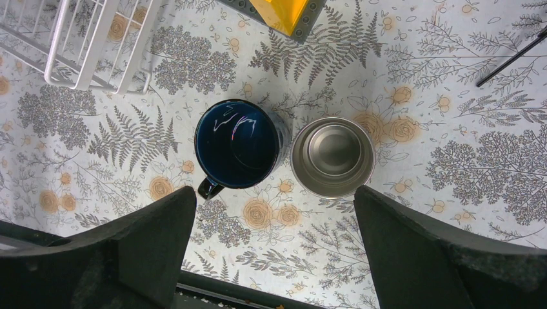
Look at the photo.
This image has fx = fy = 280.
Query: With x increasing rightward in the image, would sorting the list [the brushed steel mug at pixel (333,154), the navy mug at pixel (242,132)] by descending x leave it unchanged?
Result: Yes
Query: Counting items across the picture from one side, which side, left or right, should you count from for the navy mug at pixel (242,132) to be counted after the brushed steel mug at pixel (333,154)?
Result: Right
